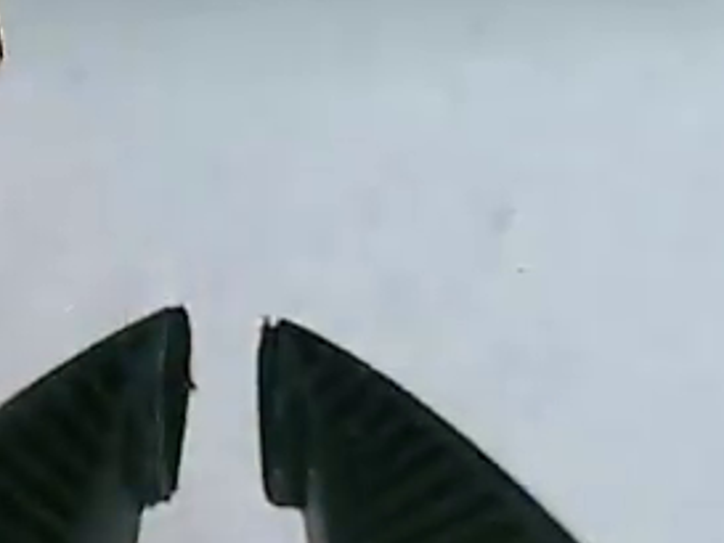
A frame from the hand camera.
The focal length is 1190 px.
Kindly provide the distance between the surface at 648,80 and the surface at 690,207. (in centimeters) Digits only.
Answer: 4
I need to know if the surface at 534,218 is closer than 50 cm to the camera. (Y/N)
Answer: Y
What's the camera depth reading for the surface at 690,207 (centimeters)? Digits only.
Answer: 28
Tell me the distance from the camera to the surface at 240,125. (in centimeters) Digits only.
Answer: 29
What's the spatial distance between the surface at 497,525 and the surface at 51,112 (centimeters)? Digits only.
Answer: 22
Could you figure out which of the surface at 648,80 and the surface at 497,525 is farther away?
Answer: surface at 648,80
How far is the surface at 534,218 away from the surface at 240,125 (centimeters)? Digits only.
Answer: 8
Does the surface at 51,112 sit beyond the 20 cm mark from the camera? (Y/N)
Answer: Y
